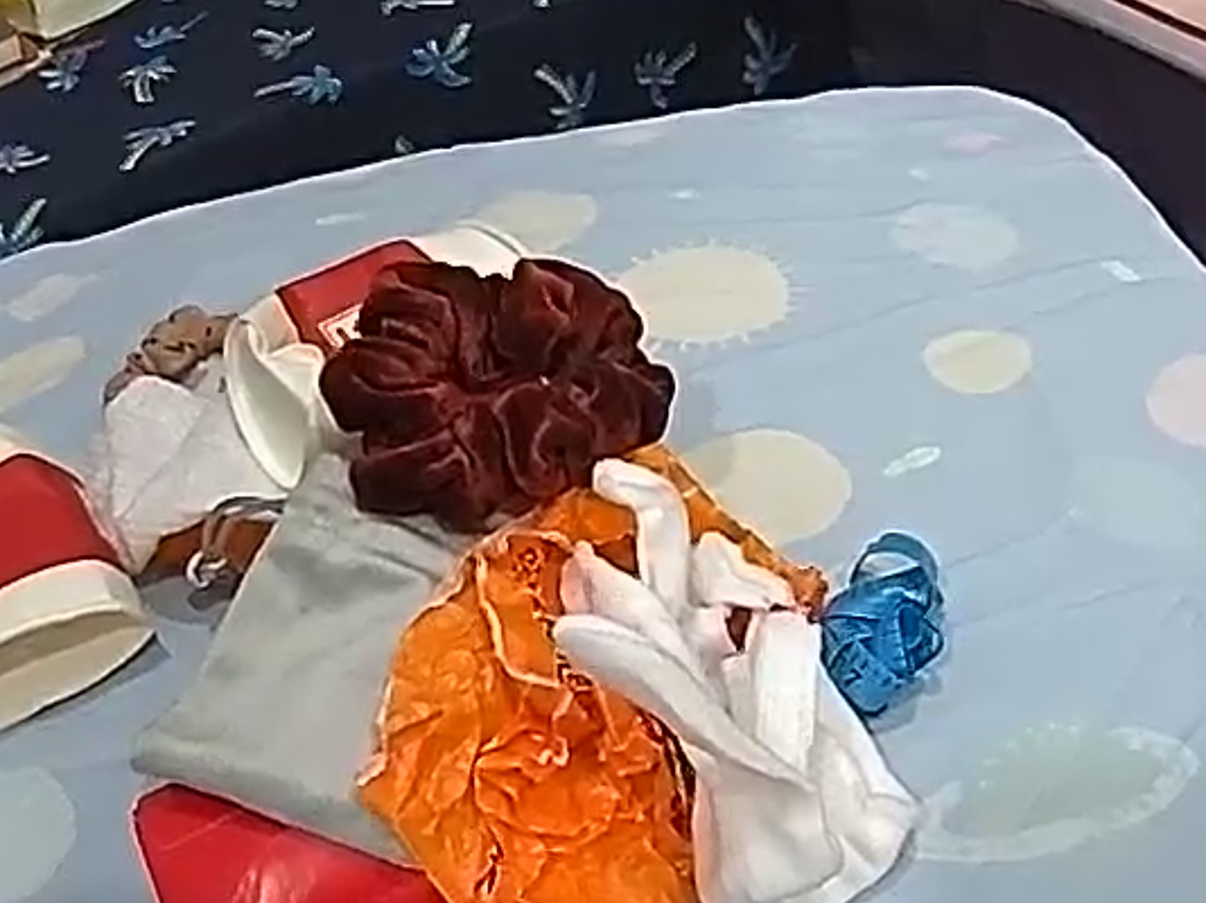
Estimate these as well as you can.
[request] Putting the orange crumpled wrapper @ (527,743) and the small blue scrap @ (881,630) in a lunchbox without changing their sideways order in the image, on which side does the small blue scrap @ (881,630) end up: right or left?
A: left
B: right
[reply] B: right
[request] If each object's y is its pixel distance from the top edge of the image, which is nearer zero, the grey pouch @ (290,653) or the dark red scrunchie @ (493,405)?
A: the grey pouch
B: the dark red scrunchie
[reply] B: the dark red scrunchie
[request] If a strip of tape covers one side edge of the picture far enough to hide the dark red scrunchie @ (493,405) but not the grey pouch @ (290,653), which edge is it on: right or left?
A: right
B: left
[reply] A: right
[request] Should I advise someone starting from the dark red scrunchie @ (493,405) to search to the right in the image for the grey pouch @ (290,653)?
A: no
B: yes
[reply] A: no
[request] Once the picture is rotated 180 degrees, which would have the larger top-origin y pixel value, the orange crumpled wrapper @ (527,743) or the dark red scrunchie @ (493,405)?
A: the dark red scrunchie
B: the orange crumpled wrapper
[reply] A: the dark red scrunchie
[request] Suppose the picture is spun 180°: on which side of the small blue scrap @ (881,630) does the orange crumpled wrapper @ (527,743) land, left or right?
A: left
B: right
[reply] B: right
